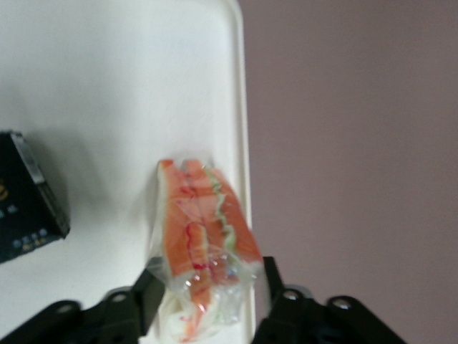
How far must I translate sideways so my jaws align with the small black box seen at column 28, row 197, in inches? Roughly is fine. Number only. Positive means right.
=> -4
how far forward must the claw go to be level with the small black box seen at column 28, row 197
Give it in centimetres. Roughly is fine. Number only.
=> 1
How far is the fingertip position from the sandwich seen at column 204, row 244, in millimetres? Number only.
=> 28
